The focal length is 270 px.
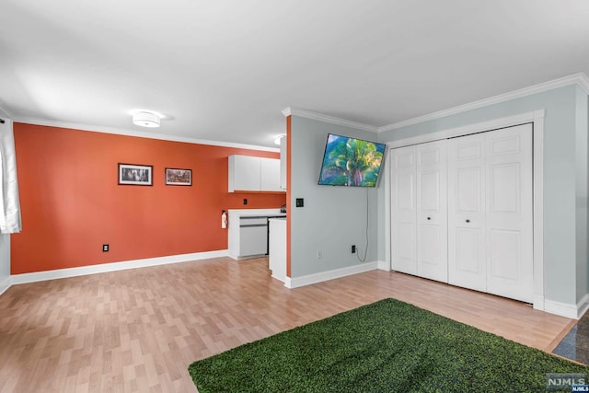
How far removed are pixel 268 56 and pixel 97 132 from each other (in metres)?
3.83

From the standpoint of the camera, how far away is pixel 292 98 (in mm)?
3410

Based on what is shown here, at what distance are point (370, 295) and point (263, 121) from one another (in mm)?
2990

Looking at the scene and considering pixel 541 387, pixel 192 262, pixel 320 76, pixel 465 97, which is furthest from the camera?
pixel 192 262

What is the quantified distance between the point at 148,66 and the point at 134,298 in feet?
8.77

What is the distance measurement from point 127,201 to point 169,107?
2153 millimetres

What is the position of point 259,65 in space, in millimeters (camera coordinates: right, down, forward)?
(-321, -1217, 2535)

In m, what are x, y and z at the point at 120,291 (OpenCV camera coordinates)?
(-2.33, 1.27, 3.64)

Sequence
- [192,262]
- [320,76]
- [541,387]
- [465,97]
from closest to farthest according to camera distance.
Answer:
[541,387]
[320,76]
[465,97]
[192,262]

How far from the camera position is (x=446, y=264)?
3.84 meters

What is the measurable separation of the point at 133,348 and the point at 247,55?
2620 millimetres

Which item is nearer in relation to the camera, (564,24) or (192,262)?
(564,24)

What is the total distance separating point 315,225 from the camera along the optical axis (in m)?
4.02

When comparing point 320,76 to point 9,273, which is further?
point 9,273

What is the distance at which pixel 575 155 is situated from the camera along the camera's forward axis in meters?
2.76

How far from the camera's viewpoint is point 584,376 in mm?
1838

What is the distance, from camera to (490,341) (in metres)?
2.26

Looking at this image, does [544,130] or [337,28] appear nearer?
[337,28]

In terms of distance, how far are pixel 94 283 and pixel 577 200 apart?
606 cm

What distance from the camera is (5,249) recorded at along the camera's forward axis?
3.79 meters

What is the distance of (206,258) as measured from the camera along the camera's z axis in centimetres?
562

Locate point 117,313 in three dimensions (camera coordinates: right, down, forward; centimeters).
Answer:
(-190, 125, 291)

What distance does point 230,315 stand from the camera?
285 centimetres
